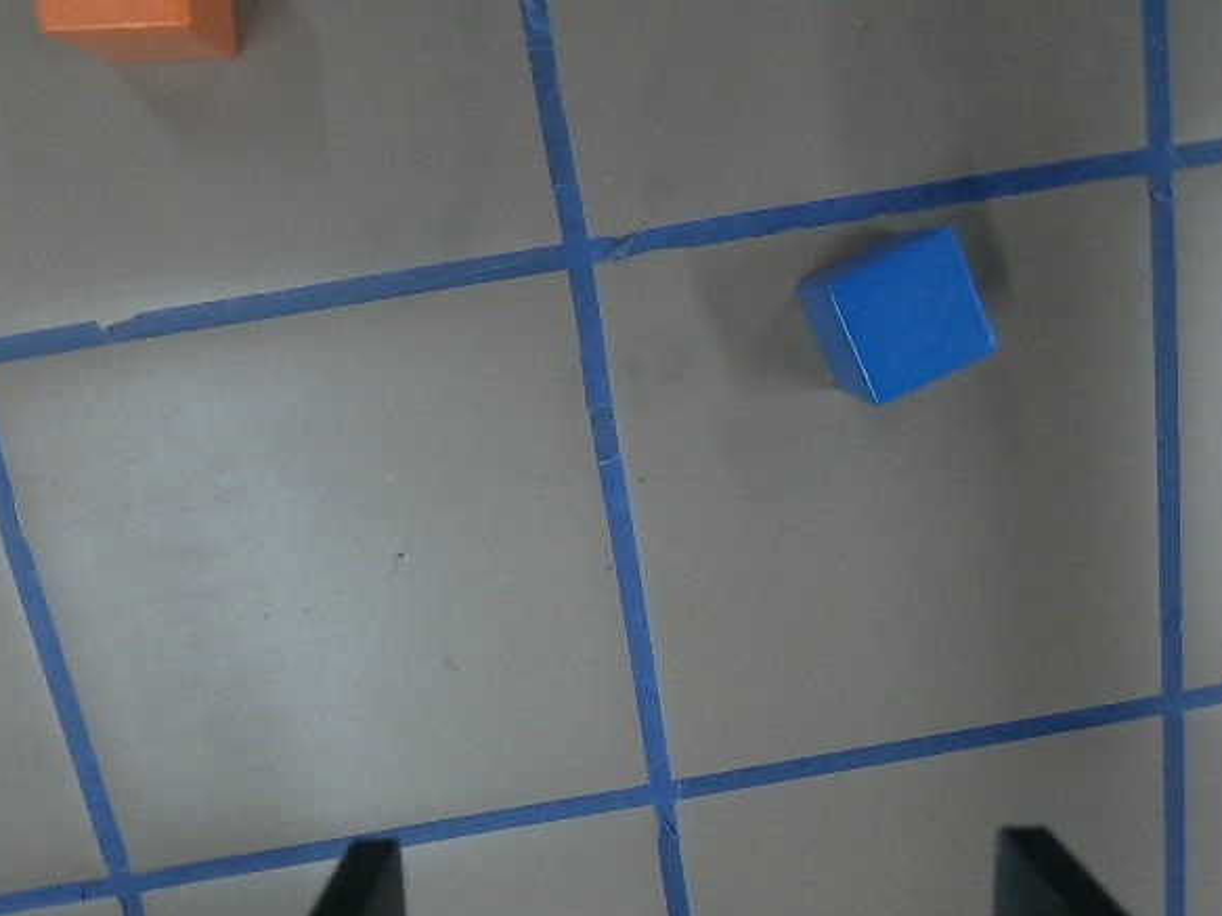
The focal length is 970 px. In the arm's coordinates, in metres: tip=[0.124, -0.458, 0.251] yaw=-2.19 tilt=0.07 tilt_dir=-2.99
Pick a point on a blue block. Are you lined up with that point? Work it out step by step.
Blue block: at (898, 313)
Spot straight below the gripper: (619, 541)
Offset right in the picture ≈ 0.098 m
Offset up in the picture ≈ 0.091 m
Picture right, in the arm's axes = (cos(yaw), sin(yaw)) = (cos(-2.19), sin(-2.19)) = (-0.580, -0.814)
Picture up, in the arm's axes = (-sin(yaw), cos(yaw)) = (0.814, -0.580)
Move = offset right · picture right + offset up · picture up = 0.098 · (-0.580, -0.814) + 0.091 · (0.814, -0.580) = (0.017, -0.133) m
New position = tip + move = (0.124, -0.458) + (0.017, -0.133) = (0.141, -0.591) m
Length of the move = √(0.017² + (-0.133)²) = 0.134 m
Lined up (within 0.02 m)? 0.134 ≥ 0.02, so no
